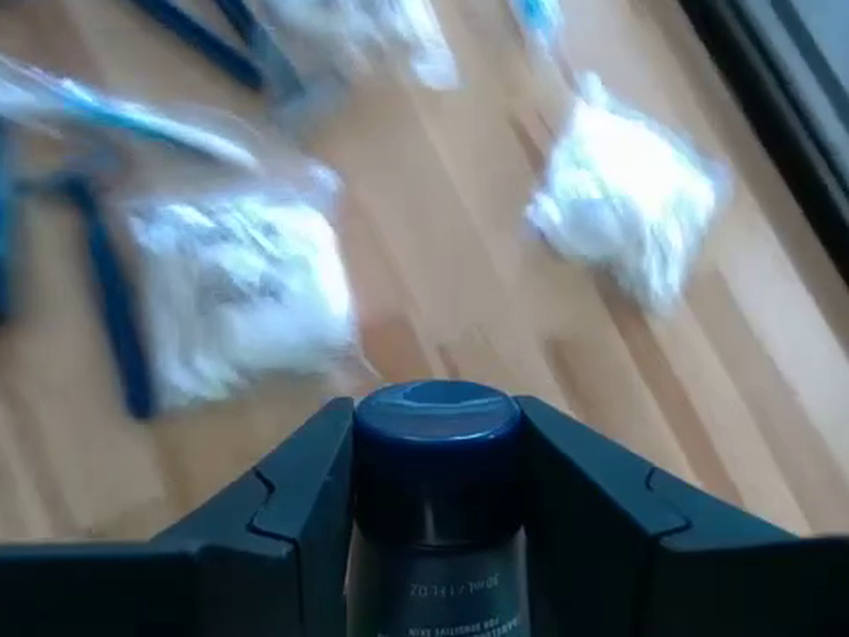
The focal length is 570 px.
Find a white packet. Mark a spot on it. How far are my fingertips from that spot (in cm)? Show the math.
Where the fingertips would meet: at (442, 414), depth ~ 10.9 cm
White packet: at (632, 193), depth ~ 27.8 cm
Forward = object depth - fingertip depth = 27.8 - 10.9 = 16.9 cm
Right of the fingertips ~ 10.9 cm
Down from the fingertips ~ -7.9 cm
Distance = sqrt(forward**2 + right**2 + down**2) = sqrt(16.9**2 + 10.9**2 + (-7.9)**2) = 21.6 cm
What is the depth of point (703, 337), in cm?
29.5
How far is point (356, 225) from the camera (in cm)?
27.5
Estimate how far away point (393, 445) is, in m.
0.087
